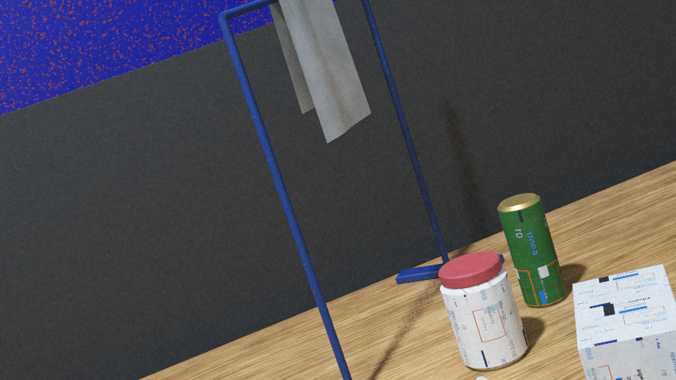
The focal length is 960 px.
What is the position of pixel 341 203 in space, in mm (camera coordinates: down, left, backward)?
(22, -5, -1504)

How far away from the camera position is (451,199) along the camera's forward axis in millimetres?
1552

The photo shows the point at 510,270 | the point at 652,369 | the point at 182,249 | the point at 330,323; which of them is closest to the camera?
the point at 652,369

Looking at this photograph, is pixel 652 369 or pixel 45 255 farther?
pixel 45 255

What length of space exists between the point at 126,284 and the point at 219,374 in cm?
23.3

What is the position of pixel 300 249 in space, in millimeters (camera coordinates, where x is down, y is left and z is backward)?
(65, 40, -1035)

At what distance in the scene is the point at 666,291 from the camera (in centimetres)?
96.1

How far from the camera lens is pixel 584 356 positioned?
90.3cm

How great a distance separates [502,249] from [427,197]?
0.491 feet

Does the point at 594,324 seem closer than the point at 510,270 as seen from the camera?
Yes

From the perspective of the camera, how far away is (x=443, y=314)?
4.105 ft

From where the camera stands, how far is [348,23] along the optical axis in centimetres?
146.8

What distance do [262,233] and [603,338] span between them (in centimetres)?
68.5

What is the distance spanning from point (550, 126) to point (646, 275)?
601 mm

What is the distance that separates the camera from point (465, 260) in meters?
1.069

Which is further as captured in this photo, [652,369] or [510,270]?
[510,270]

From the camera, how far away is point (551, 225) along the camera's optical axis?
4.769ft

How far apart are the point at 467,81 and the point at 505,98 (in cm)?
7.2

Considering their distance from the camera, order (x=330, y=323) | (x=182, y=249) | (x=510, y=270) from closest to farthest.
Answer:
1. (x=330, y=323)
2. (x=510, y=270)
3. (x=182, y=249)

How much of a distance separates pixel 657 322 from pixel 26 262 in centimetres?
89.8

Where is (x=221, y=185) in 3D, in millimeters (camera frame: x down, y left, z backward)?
(-7, 177, -1451)

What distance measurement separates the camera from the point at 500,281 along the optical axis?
3.387 ft

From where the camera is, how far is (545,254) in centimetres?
115.0
